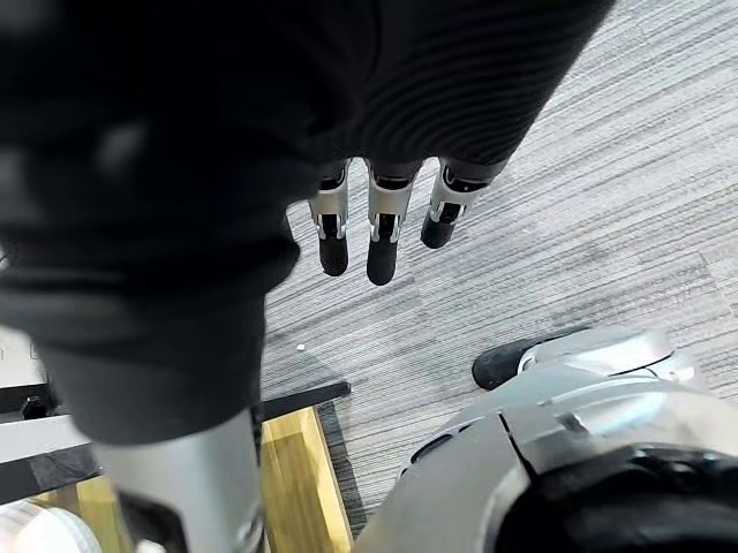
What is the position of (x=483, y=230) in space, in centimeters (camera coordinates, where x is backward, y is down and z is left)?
(-55.2, -9.6, -20.0)

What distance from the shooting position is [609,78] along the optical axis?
0.50 meters

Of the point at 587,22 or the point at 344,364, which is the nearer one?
the point at 587,22

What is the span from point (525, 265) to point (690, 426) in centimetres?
43.1

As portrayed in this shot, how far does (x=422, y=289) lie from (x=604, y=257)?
0.858ft

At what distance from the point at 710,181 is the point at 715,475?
0.54m

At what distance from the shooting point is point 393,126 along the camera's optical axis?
0.228 feet

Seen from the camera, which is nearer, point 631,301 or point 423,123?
point 423,123

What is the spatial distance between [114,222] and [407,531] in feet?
0.37

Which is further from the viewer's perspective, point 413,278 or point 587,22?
point 413,278

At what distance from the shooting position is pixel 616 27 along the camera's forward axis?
1.656 ft

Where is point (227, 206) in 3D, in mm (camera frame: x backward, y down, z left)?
(-47, -11, 18)

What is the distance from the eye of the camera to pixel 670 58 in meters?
0.47

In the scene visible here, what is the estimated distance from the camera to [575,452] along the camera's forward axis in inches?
4.45

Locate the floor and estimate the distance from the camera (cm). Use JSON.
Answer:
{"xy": [600, 232], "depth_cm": 49.1}

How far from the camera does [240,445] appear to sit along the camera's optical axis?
0.210ft

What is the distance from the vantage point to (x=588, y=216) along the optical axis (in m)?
0.50

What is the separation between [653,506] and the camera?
0.09 m
